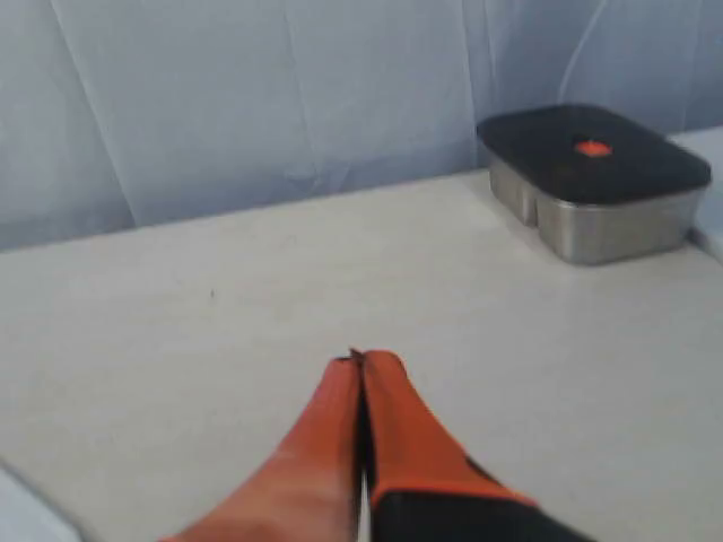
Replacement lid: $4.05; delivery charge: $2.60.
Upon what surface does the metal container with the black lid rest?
On the pale tabletop.
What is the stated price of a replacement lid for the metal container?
The replacement lid is priced at $4.05.
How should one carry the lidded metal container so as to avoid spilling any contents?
Keep it level and upright.
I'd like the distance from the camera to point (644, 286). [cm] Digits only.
46.9
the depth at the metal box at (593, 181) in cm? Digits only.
49.2
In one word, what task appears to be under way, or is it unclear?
Unclear
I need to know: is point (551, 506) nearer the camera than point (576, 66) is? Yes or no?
Yes
